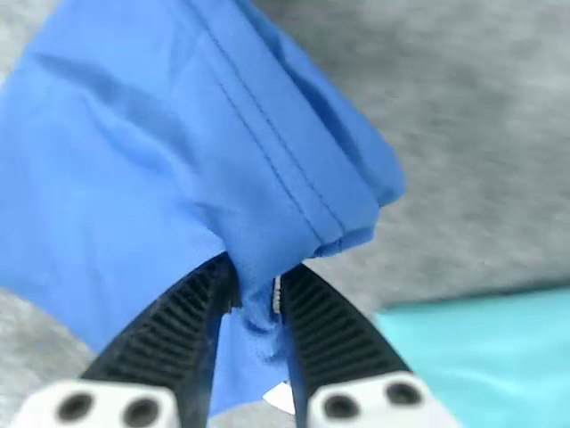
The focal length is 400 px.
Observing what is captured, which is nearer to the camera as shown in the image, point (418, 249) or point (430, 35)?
point (430, 35)

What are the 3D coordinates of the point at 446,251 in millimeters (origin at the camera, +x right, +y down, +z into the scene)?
(82, 21, 199)

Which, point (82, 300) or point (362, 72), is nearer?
point (362, 72)

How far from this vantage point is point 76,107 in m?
0.168

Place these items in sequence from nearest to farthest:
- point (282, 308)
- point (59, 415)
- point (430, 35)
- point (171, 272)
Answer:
point (59, 415) → point (282, 308) → point (430, 35) → point (171, 272)

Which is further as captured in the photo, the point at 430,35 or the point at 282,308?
the point at 430,35

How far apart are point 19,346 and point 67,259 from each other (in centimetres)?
8.9

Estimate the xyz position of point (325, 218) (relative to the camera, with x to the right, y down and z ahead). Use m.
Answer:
(0.013, 0.003, 0.116)

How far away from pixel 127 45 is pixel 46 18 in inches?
1.65

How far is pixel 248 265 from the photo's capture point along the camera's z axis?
124 millimetres

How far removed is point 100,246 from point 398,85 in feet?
0.513

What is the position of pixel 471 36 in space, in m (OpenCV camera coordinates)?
(0.074, -0.067, 0.157)

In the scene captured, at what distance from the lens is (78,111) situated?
6.65 inches

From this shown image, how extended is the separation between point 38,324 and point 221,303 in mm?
182

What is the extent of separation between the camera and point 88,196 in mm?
188

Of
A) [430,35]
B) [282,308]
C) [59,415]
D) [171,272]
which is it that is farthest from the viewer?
[171,272]

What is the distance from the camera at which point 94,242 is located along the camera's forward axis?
0.650 ft

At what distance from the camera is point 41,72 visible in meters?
0.166

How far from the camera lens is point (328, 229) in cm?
11.7

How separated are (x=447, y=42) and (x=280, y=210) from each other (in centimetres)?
10.0

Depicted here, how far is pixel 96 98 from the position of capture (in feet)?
0.532

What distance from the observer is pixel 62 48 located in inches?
6.30

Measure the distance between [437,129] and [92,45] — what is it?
144 millimetres
